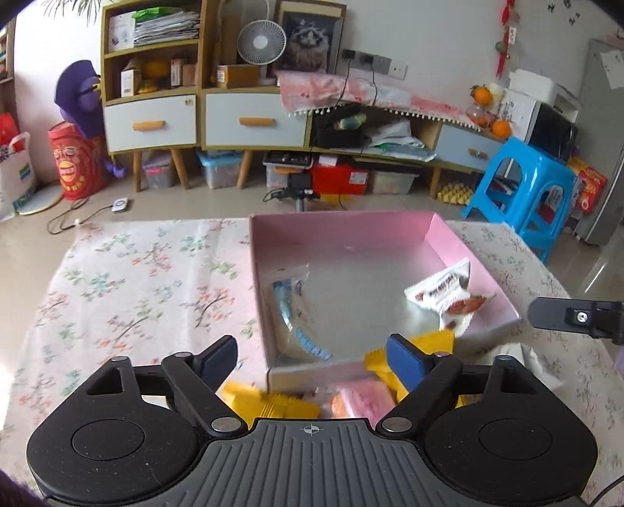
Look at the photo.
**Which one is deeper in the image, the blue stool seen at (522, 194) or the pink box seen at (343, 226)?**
the blue stool

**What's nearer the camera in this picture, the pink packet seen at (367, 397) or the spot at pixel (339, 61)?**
the pink packet seen at (367, 397)

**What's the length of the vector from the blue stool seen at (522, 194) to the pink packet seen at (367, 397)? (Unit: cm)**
107.8 cm

